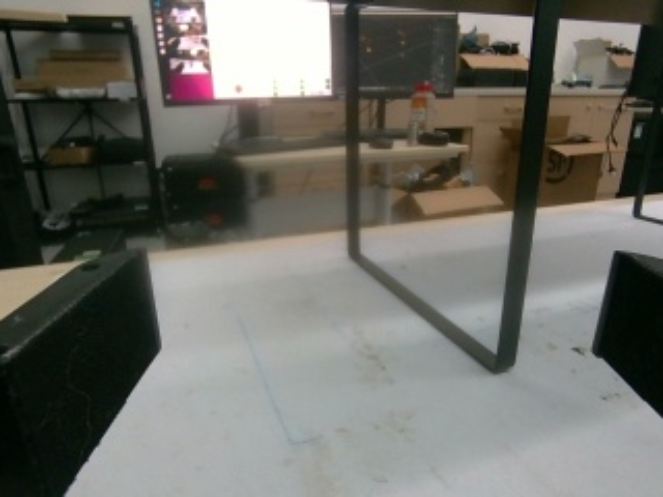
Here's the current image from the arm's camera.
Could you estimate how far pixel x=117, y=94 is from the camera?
The camera is 2535 millimetres from pixel x=117, y=94.
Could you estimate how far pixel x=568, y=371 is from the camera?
The camera is 234 millimetres from pixel x=568, y=371.
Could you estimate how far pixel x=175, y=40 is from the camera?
The camera is 1464 millimetres from pixel x=175, y=40.
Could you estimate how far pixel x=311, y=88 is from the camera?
The camera is 1667 millimetres from pixel x=311, y=88.
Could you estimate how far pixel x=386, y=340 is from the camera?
The camera is 267 millimetres from pixel x=386, y=340.
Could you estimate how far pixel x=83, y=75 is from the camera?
The camera is 2567 millimetres from pixel x=83, y=75.
